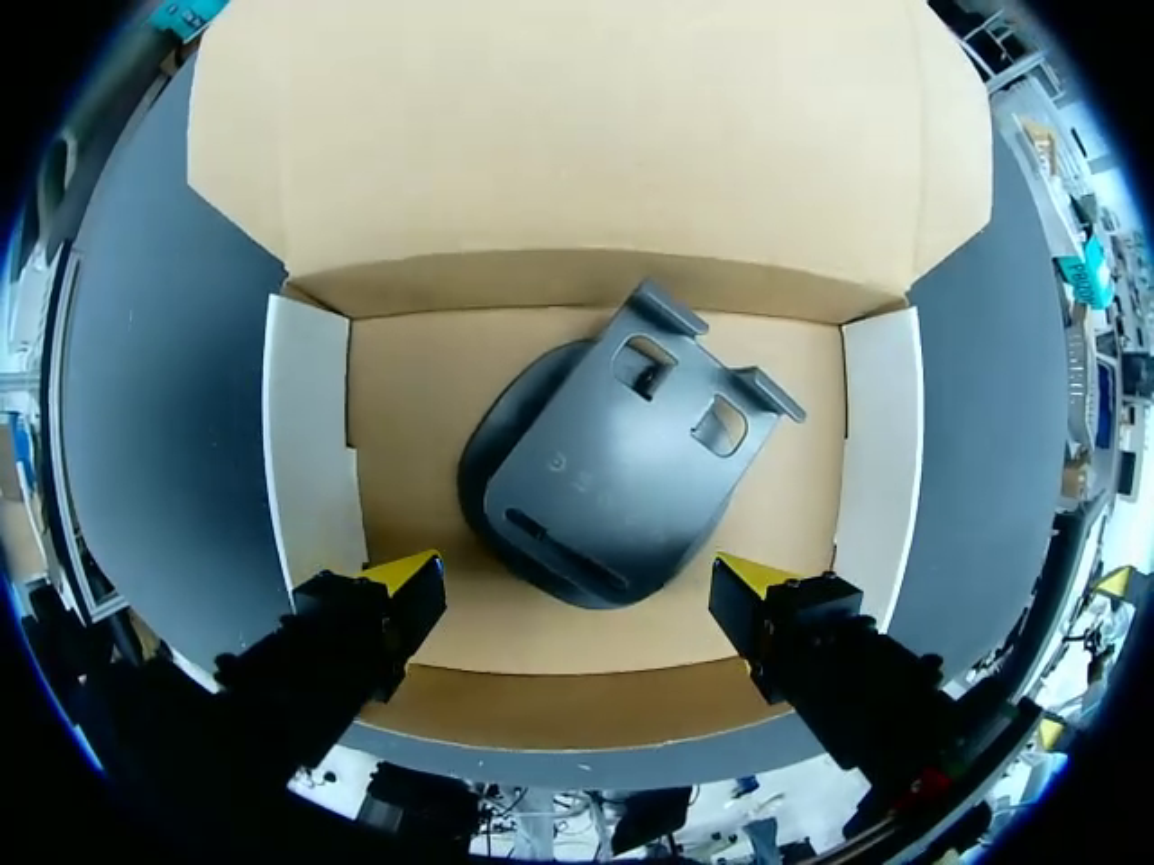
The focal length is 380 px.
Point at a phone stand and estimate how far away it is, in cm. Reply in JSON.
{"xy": [604, 476], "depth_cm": 9.7}
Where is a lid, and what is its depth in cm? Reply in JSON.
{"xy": [597, 145], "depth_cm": 6.4}
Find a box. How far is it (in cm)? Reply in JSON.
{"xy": [312, 433], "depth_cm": 9.9}
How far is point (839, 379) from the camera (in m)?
0.119
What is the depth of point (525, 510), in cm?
9.8
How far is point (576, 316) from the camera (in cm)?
11.4
